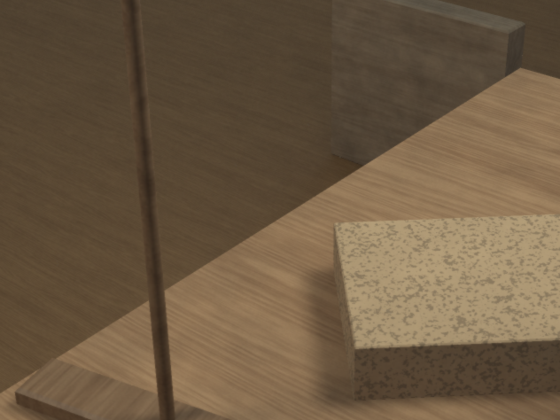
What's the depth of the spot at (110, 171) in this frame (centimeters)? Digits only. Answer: 240
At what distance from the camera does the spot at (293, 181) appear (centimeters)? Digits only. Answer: 235
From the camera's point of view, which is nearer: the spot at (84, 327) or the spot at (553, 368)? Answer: spot at (553, 368)
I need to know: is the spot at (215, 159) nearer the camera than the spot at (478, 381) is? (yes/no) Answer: no
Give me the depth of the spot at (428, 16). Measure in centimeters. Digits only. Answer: 213
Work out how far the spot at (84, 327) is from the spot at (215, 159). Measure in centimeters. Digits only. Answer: 63
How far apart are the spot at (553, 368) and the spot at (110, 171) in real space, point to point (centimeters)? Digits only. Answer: 192
